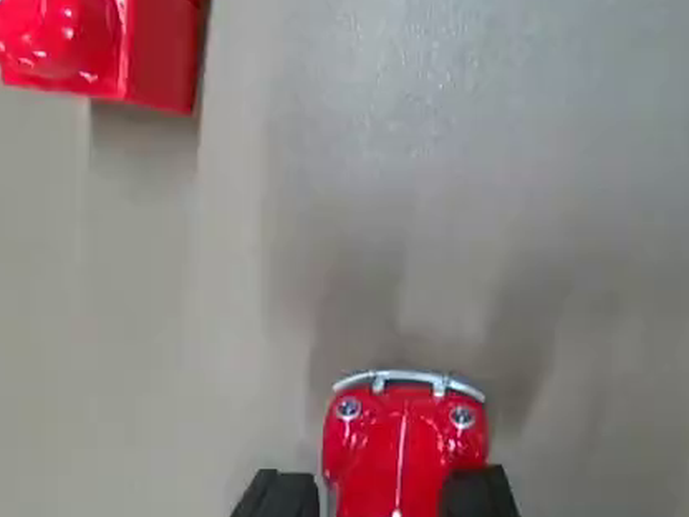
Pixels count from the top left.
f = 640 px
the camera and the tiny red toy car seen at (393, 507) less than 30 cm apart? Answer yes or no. Yes.
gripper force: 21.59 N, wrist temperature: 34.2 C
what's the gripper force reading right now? the gripper force is reading 21.59 N.
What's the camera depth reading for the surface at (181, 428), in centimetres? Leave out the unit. 20.3
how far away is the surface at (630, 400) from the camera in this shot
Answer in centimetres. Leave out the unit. 17.6
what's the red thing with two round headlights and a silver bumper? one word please car
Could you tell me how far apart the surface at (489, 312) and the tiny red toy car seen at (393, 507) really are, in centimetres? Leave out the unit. 6.5
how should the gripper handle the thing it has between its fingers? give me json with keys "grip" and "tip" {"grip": "gentle but firm, on both sides", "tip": "lift it straight up and avoid scratching the shiny paint"}
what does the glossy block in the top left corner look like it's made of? it looks like it's made of shiny plastic.
